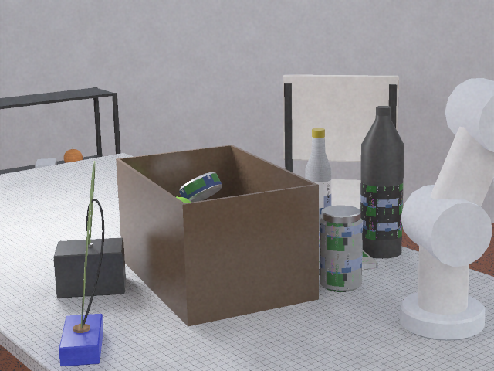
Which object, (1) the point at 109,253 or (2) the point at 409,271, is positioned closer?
(1) the point at 109,253

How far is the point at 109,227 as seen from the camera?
6.891 feet

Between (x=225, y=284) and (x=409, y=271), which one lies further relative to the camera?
(x=409, y=271)

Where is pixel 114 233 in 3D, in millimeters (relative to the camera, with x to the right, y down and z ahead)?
(-305, 111, 2054)

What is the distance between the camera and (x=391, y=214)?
1.831m

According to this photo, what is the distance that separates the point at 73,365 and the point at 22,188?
1146 mm

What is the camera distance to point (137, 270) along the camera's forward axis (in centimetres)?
178.6

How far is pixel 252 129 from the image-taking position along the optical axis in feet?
14.428

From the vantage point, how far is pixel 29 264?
1.865m

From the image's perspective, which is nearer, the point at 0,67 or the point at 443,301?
the point at 443,301

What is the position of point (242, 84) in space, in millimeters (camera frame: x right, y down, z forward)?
(-21, -492, 4349)

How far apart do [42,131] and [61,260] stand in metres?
3.081

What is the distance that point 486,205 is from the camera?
13.982 ft

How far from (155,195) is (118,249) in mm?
149

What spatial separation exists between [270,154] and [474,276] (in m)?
2.709

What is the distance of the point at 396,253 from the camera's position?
1.861 metres

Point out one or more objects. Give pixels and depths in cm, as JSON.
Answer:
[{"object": "jar", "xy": [340, 248], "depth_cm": 165.2}]

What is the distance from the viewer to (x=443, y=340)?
1.468m
